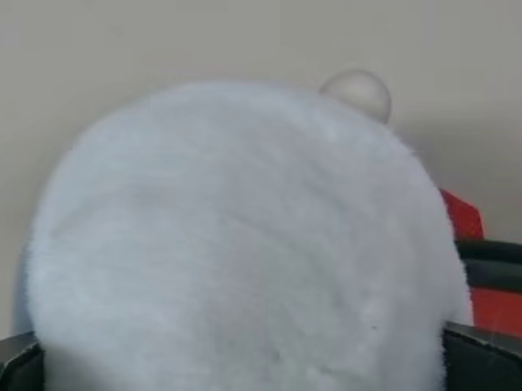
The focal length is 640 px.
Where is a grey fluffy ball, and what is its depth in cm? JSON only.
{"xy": [243, 311], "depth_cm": 8.1}
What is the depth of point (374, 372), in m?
0.083
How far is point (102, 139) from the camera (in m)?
0.098
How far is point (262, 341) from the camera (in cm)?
8.0
